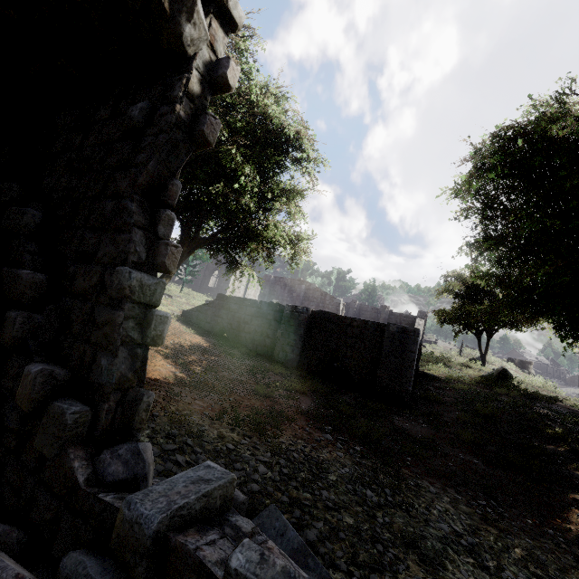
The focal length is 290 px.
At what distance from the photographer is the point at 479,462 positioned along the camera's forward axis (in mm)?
7500

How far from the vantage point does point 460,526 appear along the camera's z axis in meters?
4.97

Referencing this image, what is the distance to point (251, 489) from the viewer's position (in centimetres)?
442

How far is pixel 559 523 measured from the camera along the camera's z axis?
18.2ft

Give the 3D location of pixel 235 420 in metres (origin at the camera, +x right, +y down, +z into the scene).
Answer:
(-1.22, 2.97, 6.57)

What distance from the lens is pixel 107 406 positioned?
2.69 m

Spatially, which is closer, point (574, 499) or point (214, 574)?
point (214, 574)

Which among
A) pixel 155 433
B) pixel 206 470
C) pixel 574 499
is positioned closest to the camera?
pixel 206 470

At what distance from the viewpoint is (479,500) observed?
233 inches

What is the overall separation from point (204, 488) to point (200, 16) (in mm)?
4755

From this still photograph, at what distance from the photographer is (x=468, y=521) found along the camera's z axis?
517 cm

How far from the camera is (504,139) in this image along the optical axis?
17.2 feet

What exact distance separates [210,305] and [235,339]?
2799 mm

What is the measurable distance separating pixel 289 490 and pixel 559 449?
8.93 meters

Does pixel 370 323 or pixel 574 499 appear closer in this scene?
pixel 574 499

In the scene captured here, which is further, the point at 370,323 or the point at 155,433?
the point at 370,323

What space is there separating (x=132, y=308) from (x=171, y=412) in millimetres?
3901

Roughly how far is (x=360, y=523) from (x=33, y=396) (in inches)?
182

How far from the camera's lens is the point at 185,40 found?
3.37 meters

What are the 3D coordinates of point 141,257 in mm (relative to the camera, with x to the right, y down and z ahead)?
(-1643, -357, 3215)

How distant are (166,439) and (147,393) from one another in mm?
2613

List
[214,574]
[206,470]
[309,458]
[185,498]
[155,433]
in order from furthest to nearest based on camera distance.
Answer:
1. [309,458]
2. [155,433]
3. [206,470]
4. [185,498]
5. [214,574]

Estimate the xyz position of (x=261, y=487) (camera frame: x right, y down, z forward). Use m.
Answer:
(-0.44, 3.13, 4.59)
